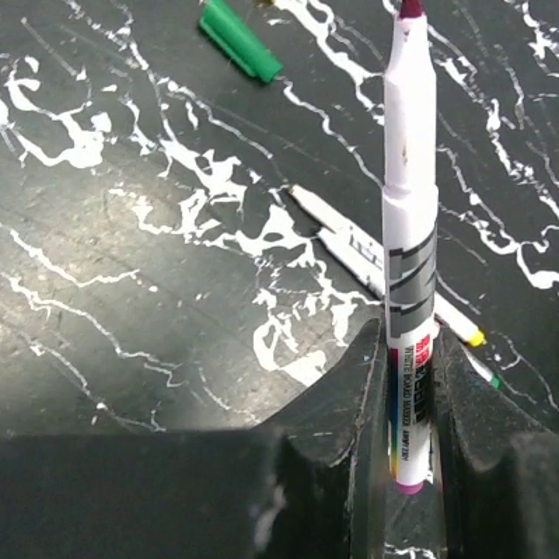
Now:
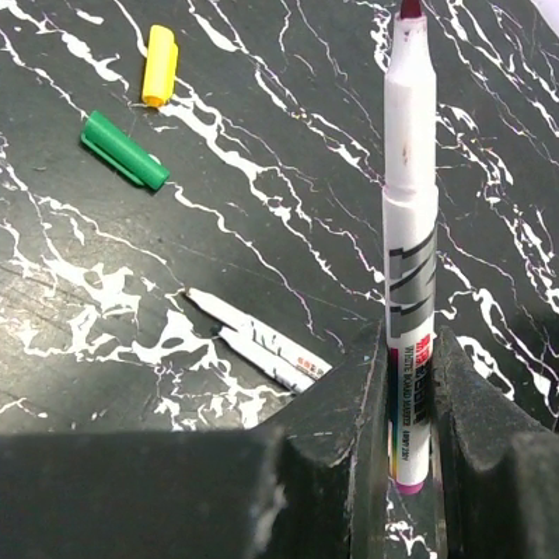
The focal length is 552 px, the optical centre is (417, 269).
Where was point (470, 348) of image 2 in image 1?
[557, 285]
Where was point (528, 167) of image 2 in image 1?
out of view
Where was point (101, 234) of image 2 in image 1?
[213, 121]
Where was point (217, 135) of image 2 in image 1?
[328, 34]
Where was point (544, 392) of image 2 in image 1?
out of view
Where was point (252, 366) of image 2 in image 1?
[347, 271]
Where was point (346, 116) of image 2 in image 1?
[455, 30]
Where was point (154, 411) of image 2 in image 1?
[252, 301]
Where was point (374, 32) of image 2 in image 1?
out of view
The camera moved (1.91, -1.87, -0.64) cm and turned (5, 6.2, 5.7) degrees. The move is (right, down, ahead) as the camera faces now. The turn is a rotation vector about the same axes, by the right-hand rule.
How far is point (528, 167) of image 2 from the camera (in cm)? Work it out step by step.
Match in image 1: out of view, so can't triangulate
Estimated depth ~ 46.9 cm
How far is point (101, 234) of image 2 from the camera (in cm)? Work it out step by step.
Match in image 1: (213, 121)
Lens distortion: small
Without the rotation = (213, 121) rotated by (-5, -6.2, -5.7) degrees = (135, 190)
Disparity in y = 190 - 234 = -44 px
Pixels from centre = 190 - 269 = -79 px
Depth = (focal length * move down - pixels from centre * move ahead) / disparity = (552 * (-1.87) - (-79) * (-0.64)) / (-44) = (-1032.24 - 50.56) / (-44) = -1082.8 / (-44) = 24.6 cm
